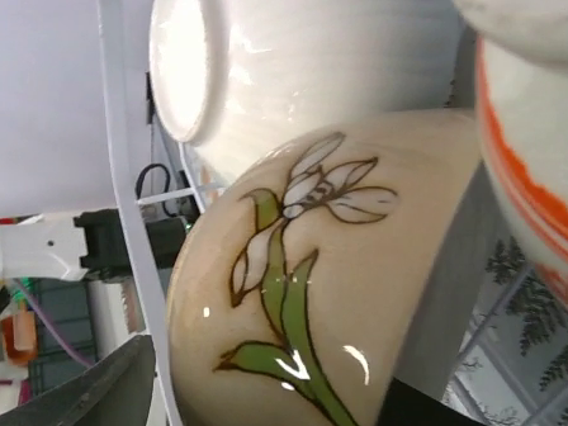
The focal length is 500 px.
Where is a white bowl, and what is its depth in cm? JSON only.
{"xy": [268, 57], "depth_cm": 13.9}
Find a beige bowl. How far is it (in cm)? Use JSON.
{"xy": [326, 279], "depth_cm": 8.0}
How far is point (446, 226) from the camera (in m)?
0.076
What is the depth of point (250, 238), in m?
0.092
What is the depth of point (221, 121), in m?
0.154
